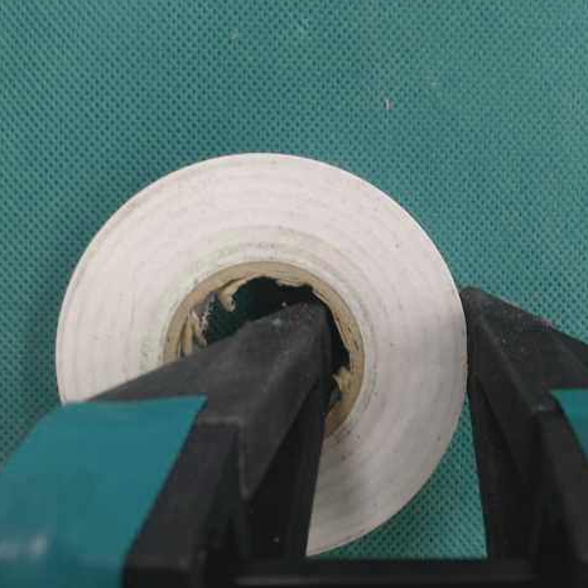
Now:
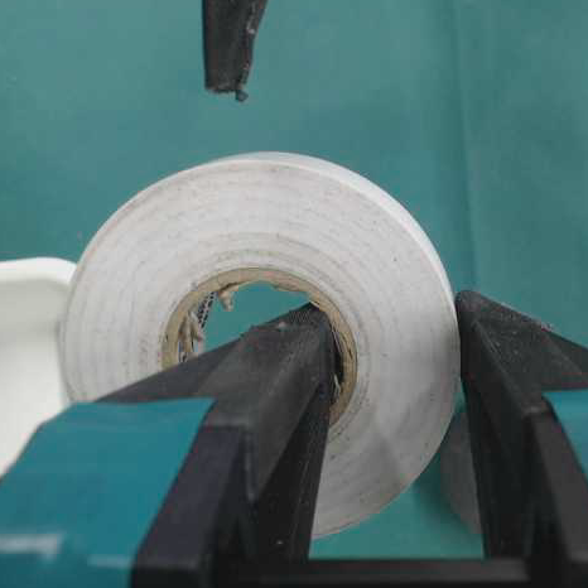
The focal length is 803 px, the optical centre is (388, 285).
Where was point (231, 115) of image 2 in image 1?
out of view
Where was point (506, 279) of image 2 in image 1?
out of view
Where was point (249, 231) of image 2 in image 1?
moved
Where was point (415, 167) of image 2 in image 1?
out of view
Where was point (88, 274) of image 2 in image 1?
moved
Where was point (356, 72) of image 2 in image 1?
out of view
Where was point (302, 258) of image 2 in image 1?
moved
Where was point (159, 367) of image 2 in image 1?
moved
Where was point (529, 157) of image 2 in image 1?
out of view
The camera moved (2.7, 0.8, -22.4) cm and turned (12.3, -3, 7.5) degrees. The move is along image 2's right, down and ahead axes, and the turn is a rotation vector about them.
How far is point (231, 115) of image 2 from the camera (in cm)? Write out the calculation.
Same point in image 1: out of view, so can't triangulate
Depth ≈ 39.1 cm
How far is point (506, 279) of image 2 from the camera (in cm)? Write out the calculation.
Same point in image 1: out of view, so can't triangulate
Depth ≈ 38.3 cm
